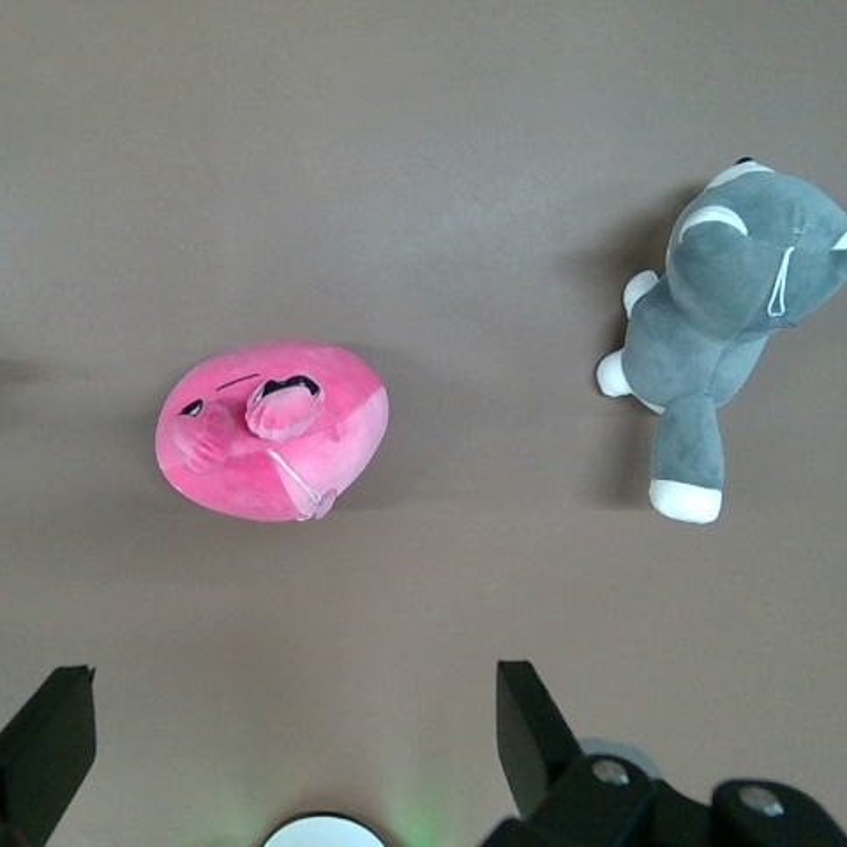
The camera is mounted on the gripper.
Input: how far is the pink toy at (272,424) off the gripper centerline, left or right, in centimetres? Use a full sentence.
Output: Compared with the fingertips, the pink toy at (272,424) sits off to the side by 3.1 centimetres to the left.
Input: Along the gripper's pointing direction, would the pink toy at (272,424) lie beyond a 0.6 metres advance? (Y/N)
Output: N
